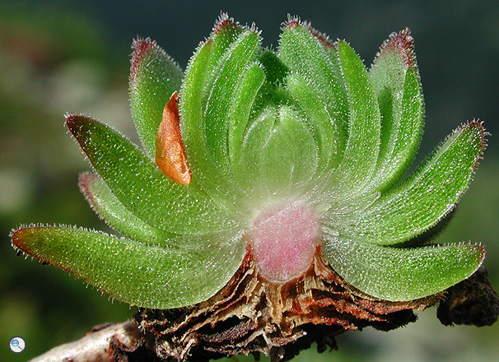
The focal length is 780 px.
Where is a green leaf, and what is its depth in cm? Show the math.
Position in the image: (137, 265)
Opposite edges: (14, 245), (231, 276)
Apparent size = √((231 − 14)² + (276 − 245)²) = 219 px
Actual size ≈ 1.2 cm
Distance from the camera = focal length × actual size / apparent size = 780 × 1.2 / 219 = 4.3 cm
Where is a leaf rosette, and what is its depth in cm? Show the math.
Position in the image: (265, 174)
Opposite edges: (11, 234), (479, 155)
Apparent size = √((479 − 11)² + (234 − 155)²) = 475 px
Actual size ≈ 2.6 cm
Distance from the camera = focal length × actual size / apparent size = 780 × 2.6 / 475 = 4.3 cm
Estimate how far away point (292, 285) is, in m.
0.043
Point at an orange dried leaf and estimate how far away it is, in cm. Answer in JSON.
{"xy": [171, 145], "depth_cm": 4.2}
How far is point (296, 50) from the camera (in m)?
0.045
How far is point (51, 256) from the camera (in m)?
0.040
